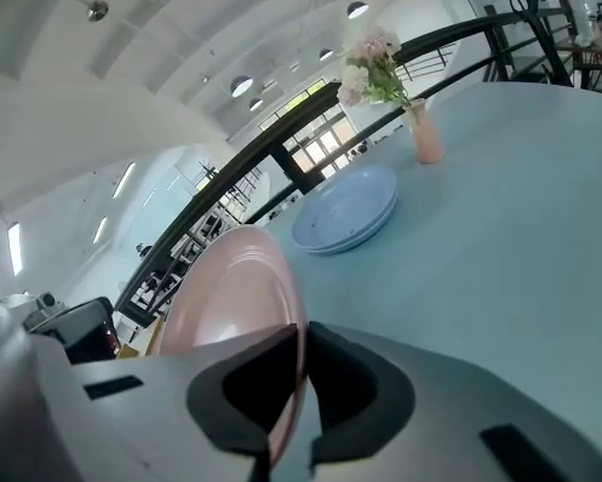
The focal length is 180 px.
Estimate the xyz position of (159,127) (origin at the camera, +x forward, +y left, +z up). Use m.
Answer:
(2.577, 2.676, 2.102)

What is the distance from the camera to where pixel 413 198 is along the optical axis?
11.97 inches

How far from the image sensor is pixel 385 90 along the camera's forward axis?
0.769 ft

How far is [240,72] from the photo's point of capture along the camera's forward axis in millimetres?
3812

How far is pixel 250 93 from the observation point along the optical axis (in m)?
4.658

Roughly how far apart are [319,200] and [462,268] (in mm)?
360

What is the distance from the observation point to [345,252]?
328mm

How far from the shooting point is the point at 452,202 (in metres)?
0.239

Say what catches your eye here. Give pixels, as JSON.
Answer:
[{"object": "plate", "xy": [238, 291]}]

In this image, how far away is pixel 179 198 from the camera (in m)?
4.569

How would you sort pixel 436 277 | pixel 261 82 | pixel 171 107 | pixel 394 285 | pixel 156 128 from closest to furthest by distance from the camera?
pixel 436 277 → pixel 394 285 → pixel 156 128 → pixel 171 107 → pixel 261 82

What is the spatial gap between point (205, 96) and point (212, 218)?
3595 mm

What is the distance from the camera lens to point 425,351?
0.489ft

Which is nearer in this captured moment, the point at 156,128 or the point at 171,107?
the point at 156,128

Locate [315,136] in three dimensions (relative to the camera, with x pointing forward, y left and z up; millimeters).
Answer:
(5665, -485, 3572)

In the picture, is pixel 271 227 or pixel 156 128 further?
pixel 156 128

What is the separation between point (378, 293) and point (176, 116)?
16.704 feet

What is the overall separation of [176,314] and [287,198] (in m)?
0.639
